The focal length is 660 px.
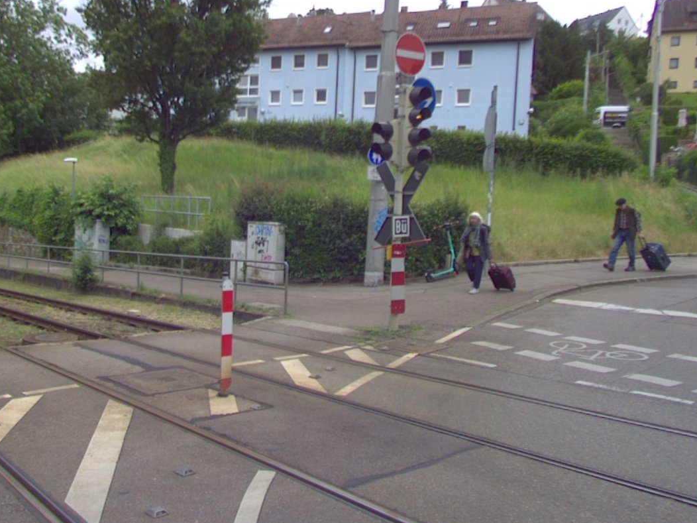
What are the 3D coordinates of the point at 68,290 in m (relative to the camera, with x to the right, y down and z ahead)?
(-7.95, 0.83, 17.91)

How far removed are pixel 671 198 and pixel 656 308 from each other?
586 inches

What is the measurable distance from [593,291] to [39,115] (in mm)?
52474

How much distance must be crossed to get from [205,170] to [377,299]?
84.6ft

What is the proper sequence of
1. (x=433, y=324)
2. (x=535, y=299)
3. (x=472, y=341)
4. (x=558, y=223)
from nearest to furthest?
(x=472, y=341) → (x=433, y=324) → (x=535, y=299) → (x=558, y=223)

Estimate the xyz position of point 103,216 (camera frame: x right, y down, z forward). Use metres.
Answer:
(-8.71, -1.53, 22.45)

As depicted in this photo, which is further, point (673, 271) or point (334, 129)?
point (334, 129)

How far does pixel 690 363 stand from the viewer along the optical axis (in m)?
7.98

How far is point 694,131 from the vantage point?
188 ft

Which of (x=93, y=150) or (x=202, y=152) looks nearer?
(x=202, y=152)

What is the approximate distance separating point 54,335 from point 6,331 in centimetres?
205

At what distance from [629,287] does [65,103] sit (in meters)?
55.8

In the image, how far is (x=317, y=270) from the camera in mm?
15626

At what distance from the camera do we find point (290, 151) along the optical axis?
41.2 m

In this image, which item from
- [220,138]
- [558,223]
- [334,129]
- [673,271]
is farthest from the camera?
[220,138]

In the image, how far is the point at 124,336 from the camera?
10703 millimetres

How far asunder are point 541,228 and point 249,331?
1265 centimetres

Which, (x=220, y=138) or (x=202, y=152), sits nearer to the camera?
(x=202, y=152)

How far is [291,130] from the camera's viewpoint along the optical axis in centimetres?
4279

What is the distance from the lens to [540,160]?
118 ft

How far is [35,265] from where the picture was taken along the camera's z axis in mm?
24639

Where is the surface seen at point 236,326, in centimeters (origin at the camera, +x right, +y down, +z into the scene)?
(-206, 116, 1197)

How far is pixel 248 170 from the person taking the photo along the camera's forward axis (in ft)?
119
